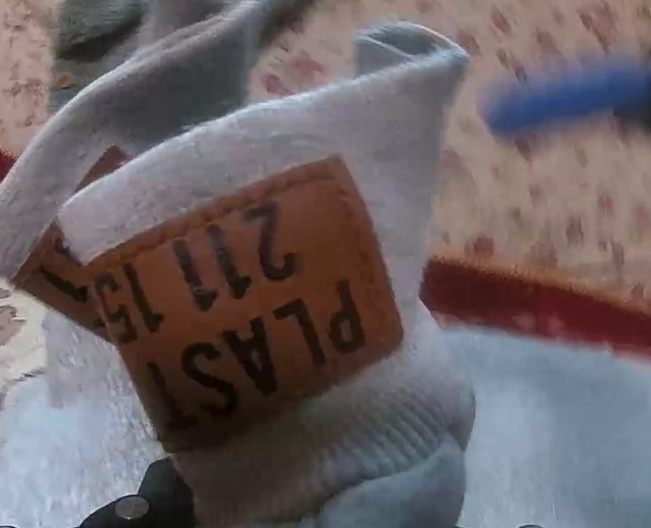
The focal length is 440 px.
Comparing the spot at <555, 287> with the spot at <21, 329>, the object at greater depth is the spot at <555, 287>.
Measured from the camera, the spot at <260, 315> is 0.060 meters away.
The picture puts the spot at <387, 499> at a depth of 0.060 meters.
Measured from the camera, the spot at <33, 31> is 0.452 meters away.
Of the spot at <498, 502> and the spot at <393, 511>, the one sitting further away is the spot at <498, 502>.
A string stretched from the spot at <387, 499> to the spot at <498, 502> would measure 0.132 meters.
